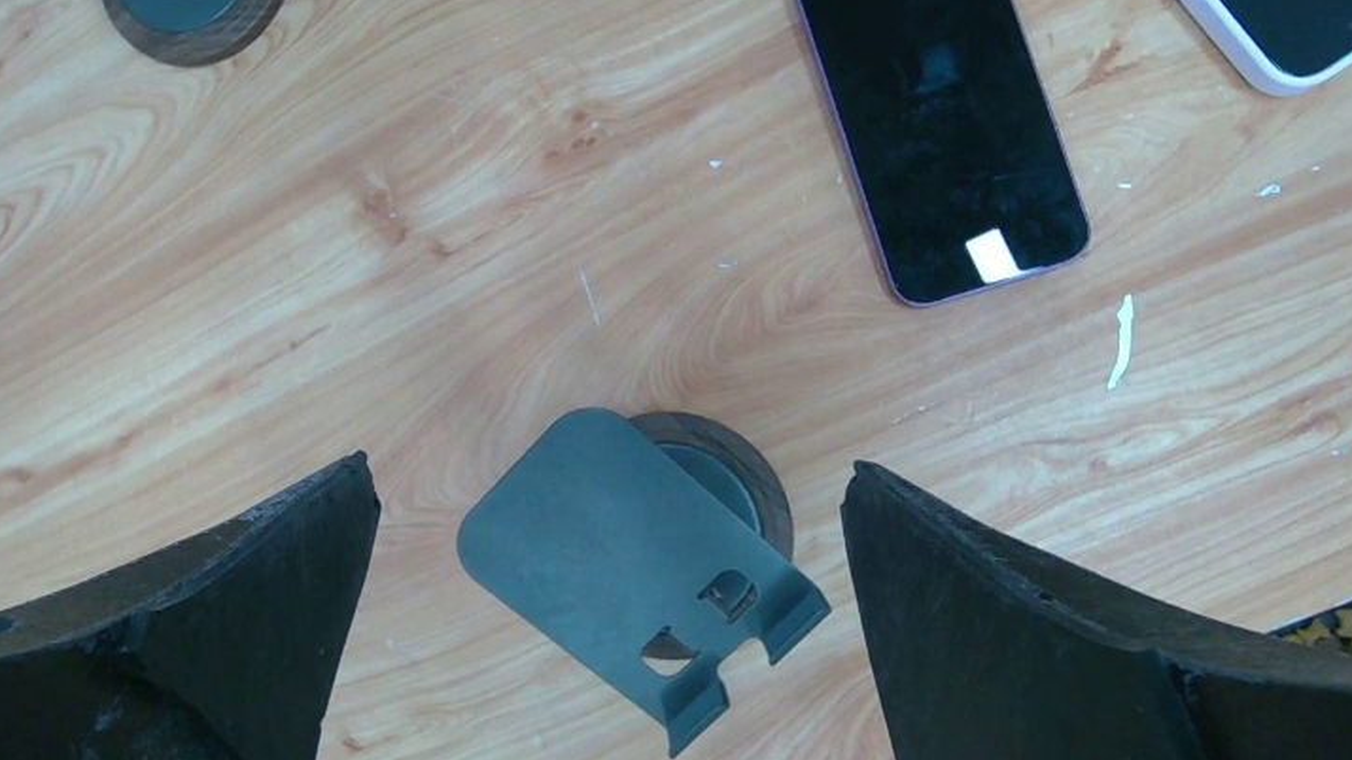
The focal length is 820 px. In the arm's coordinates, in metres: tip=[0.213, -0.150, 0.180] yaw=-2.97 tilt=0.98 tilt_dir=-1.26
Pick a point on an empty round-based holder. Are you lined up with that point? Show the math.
Empty round-based holder: pixel (632, 570)
Spot straight below the gripper: (672, 460)
Error right in the picture: about -0.012 m
Error up in the picture: about -0.033 m
Picture right, in the arm's axes = (cos(yaw), sin(yaw)) = (cos(-2.97), sin(-2.97)) = (-0.985, -0.171)
Picture up, in the arm's axes = (-sin(yaw), cos(yaw)) = (0.171, -0.985)
Move = error right * picture right + error up * picture up = -0.012 * (-0.985, -0.171) + (-0.033) * (0.171, -0.985) = (0.006, 0.035) m
Target = tip + move = (0.213, -0.150) + (0.006, 0.035) = (0.219, -0.115) m
Distance to move = sqrt(0.006^2 + 0.035^2) = 0.036 m
Lined up (within 0.02 m)? 0.036 >= 0.02, so no
